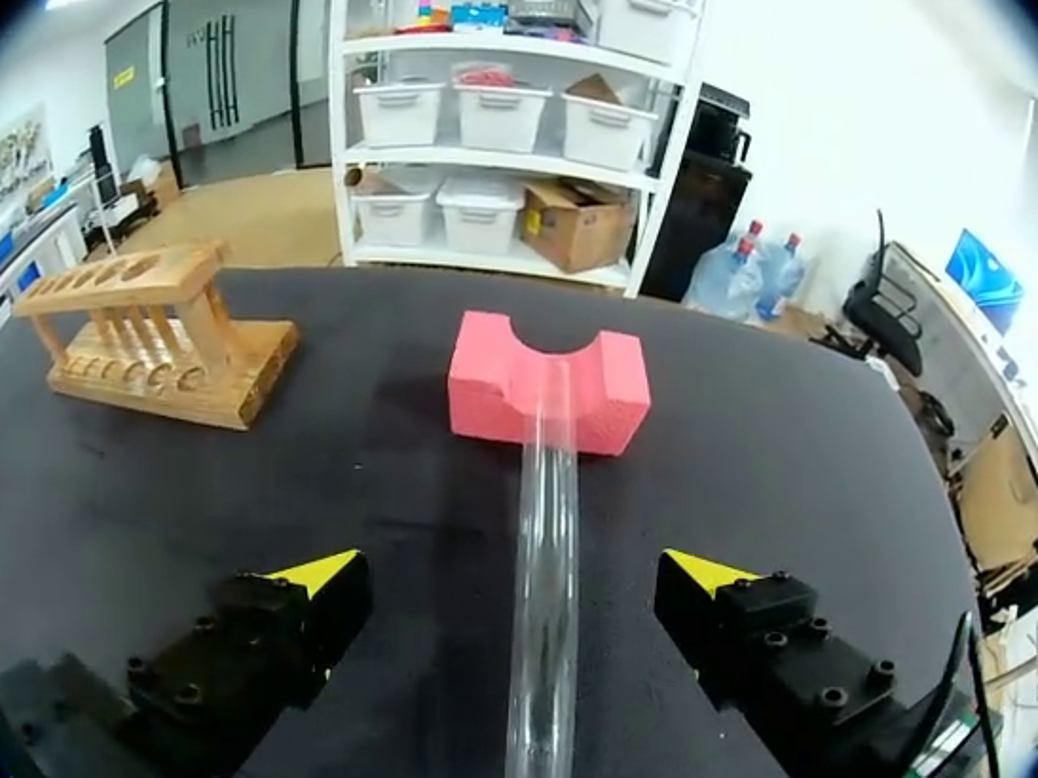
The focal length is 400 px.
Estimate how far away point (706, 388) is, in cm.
22.7
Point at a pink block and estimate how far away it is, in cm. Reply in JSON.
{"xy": [496, 376], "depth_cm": 15.7}
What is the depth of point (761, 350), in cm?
26.8
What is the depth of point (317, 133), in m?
2.338
